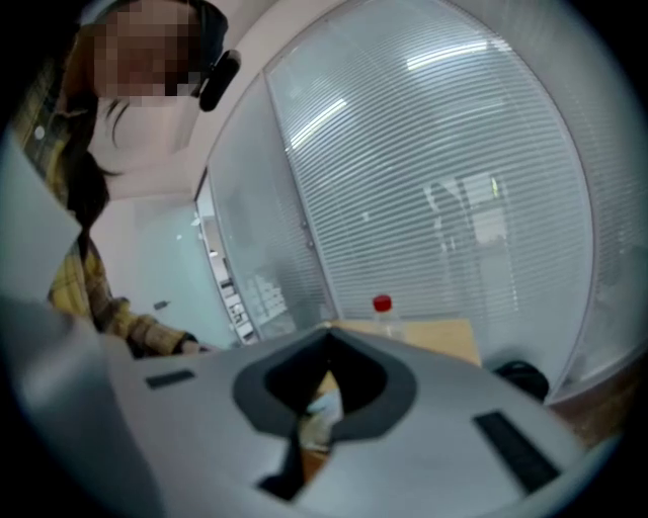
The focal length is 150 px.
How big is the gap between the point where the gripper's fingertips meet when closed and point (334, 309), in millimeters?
626

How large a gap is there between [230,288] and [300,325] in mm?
1809

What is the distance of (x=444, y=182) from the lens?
35.4cm

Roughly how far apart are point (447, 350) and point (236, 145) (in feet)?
5.156

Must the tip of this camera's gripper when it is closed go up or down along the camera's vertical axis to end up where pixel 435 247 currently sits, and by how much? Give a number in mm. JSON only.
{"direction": "up", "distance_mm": 81}

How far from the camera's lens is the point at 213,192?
1.257 meters

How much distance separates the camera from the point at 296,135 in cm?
60.7

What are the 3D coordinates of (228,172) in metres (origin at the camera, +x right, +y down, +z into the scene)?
(-0.783, -0.676, 1.017)

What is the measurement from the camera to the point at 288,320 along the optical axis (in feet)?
3.203

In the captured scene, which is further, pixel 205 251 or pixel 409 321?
pixel 205 251

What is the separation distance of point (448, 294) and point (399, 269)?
18.6cm

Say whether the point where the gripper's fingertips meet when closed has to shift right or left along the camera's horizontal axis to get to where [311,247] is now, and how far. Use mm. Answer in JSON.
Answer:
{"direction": "left", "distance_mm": 58}

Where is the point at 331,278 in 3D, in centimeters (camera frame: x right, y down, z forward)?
(2.6, 10.1, 68.2)

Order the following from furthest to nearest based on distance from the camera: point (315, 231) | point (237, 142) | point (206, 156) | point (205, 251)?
1. point (205, 251)
2. point (206, 156)
3. point (237, 142)
4. point (315, 231)

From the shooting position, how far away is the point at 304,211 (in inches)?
26.69

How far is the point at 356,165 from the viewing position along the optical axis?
1.635ft

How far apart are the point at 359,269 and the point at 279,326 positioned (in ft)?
2.689

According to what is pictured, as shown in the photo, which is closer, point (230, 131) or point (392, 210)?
point (392, 210)

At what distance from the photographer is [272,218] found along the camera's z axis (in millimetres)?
822

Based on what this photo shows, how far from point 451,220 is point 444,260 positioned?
125 millimetres

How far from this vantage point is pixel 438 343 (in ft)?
1.111

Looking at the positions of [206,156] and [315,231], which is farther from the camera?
[206,156]

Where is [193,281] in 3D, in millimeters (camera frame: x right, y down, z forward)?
(-1796, 346, 1691)

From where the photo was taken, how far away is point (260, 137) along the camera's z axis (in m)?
0.739

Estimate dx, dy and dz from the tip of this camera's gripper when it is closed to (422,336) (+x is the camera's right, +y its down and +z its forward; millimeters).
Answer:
(306, 194, 287)

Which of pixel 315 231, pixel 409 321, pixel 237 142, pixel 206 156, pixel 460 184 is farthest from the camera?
pixel 206 156

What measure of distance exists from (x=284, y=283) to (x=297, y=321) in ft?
0.845
